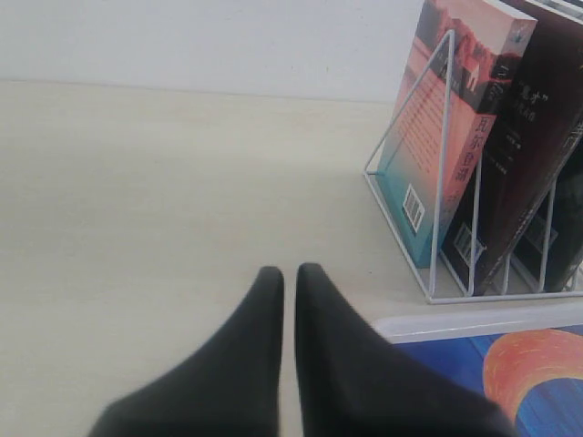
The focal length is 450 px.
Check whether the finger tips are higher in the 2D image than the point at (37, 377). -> yes
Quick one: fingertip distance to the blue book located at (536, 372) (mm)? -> about 273mm
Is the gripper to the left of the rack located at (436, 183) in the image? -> yes
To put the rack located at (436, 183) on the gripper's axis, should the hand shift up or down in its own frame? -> down
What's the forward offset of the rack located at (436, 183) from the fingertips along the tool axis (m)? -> about 0.254m
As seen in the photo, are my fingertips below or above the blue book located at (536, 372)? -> above
